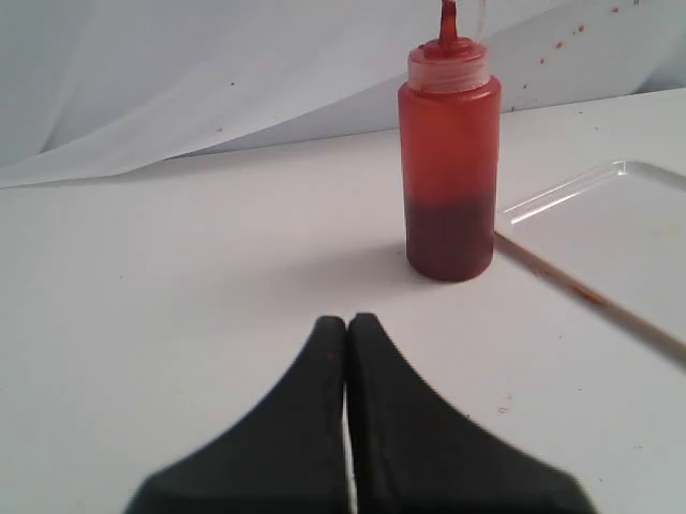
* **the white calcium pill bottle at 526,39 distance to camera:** not in this picture
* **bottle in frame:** yes
